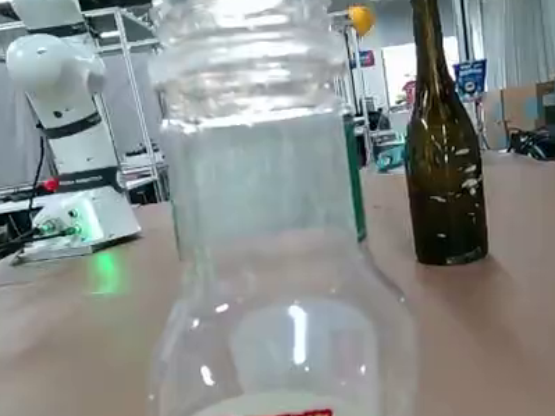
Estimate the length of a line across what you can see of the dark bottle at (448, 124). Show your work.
Physical size ≈ 7.0 cm
Edges: (408, 128), (471, 123)
Size in pixels = √((471 − 408)² + (128 − 123)²) = 63 px
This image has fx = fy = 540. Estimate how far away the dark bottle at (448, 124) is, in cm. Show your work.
Distance from the camera = focal length × physical size ÷ size in pixels = 540 × 7.0 ÷ 63 = 60.0 cm
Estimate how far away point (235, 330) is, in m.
0.101
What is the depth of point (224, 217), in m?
0.105
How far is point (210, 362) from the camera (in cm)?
10.0
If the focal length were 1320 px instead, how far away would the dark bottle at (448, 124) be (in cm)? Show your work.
Distance from the camera = focal length × physical size ÷ size in pixels = 1320 × 7.0 ÷ 63 = 146.7 cm
